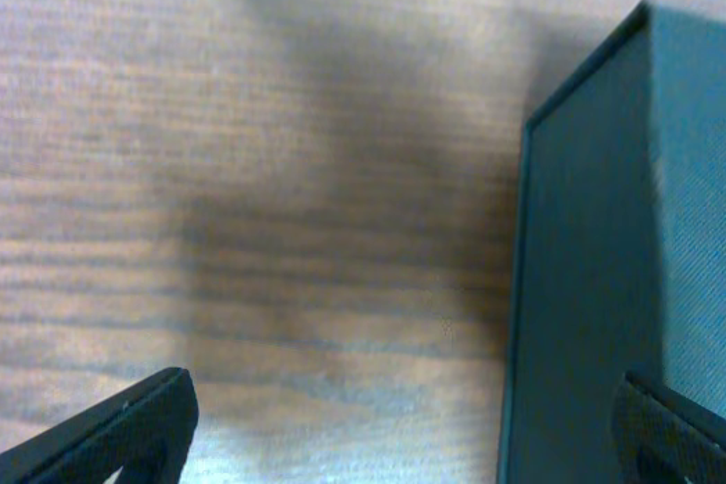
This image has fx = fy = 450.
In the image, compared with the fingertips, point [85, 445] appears lower.
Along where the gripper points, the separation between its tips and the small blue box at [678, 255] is 0.9 inches.
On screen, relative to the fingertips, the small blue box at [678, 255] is higher.
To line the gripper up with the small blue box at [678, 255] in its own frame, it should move 2.7 inches right and 0.8 inches up.
